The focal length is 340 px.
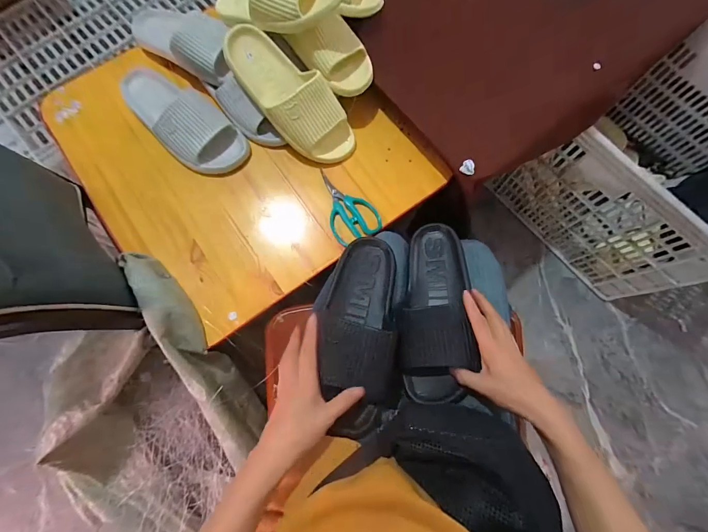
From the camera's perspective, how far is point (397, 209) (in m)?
0.619

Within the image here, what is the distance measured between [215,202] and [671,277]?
1.054m

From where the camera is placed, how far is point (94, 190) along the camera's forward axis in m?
0.614

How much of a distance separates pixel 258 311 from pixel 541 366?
88.2cm

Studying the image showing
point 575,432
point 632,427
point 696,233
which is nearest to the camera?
point 575,432

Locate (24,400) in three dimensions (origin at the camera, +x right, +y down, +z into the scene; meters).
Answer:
(-1.119, 0.456, 1.151)

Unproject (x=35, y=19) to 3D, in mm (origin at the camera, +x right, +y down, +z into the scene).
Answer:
(-724, -559, 772)

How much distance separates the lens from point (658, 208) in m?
0.750

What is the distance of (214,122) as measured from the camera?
2.073ft

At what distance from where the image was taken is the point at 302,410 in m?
0.378

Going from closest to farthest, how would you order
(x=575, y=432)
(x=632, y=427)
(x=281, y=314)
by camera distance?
(x=575, y=432)
(x=281, y=314)
(x=632, y=427)

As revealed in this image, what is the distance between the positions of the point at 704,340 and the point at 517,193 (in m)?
0.737

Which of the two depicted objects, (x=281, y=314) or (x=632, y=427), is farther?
(x=632, y=427)

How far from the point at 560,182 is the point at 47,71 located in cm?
125.5

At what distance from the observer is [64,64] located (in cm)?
73.9

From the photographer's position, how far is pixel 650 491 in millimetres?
948

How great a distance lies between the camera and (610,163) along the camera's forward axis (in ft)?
2.511

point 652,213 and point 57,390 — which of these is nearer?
point 57,390

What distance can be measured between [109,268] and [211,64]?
386mm

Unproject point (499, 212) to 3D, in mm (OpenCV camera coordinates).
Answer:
(481, -177, 1122)

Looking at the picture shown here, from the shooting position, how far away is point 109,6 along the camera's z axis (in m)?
0.784

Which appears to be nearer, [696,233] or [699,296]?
[696,233]

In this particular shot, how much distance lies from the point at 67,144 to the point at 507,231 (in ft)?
3.770
